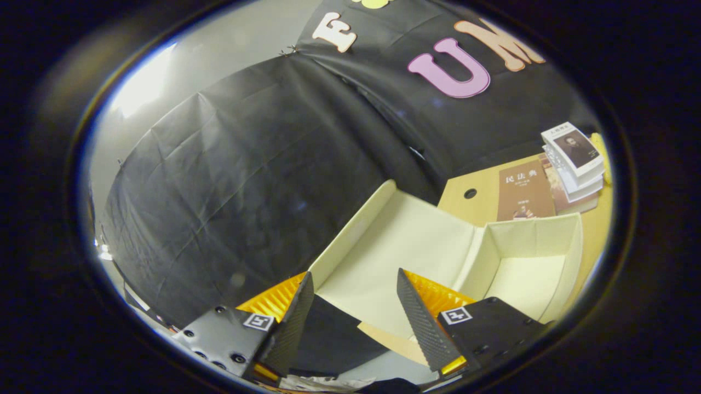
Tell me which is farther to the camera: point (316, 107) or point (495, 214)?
point (316, 107)

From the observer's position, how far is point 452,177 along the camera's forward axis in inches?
35.66

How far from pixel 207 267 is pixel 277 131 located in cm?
73.6

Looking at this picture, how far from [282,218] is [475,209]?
0.717 metres

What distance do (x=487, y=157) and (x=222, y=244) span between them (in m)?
1.269

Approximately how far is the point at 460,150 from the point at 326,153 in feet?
2.203

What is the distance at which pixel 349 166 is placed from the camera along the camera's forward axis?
78.7 centimetres

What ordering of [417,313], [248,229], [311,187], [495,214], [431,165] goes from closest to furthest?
[417,313] < [495,214] < [248,229] < [311,187] < [431,165]

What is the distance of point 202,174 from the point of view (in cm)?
55.0

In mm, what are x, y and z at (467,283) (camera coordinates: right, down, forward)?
(178, 143, 217)

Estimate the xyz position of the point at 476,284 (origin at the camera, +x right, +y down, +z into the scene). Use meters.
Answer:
(0.213, 0.162, 0.230)

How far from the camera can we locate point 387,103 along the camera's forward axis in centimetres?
81.5

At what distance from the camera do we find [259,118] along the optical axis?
659 millimetres

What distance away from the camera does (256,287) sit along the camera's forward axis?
0.565 metres

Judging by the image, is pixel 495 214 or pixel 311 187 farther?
pixel 311 187

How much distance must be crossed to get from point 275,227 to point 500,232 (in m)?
0.697

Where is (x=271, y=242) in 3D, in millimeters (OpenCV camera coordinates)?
(-318, 168, 628)

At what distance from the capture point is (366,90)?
81.0cm

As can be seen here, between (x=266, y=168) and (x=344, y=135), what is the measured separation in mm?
393

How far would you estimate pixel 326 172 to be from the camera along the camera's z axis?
0.748m

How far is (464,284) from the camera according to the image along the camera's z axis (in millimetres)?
213

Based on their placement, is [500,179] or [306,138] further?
[306,138]

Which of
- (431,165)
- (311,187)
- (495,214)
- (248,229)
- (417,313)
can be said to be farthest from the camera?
(431,165)
